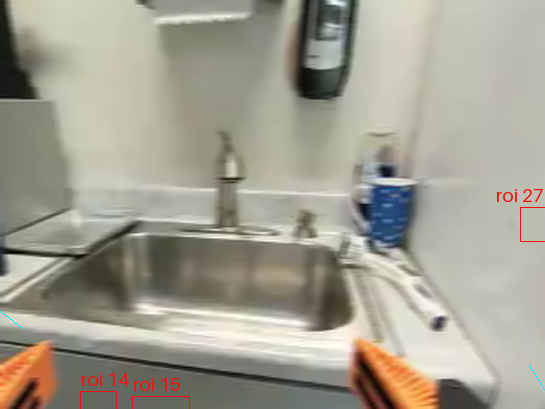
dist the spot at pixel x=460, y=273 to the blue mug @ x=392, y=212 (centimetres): 28
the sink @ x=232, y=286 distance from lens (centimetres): 93
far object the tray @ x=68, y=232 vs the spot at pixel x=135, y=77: spot at pixel x=135, y=77
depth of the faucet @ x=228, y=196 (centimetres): 95
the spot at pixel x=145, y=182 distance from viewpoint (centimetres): 106
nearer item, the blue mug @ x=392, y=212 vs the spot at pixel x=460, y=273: spot at pixel x=460, y=273
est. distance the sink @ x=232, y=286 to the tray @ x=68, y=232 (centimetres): 42
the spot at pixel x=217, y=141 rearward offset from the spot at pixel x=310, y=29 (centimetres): 15
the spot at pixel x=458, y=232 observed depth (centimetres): 63
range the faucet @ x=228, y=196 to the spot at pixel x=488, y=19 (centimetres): 56
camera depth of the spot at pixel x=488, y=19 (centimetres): 64
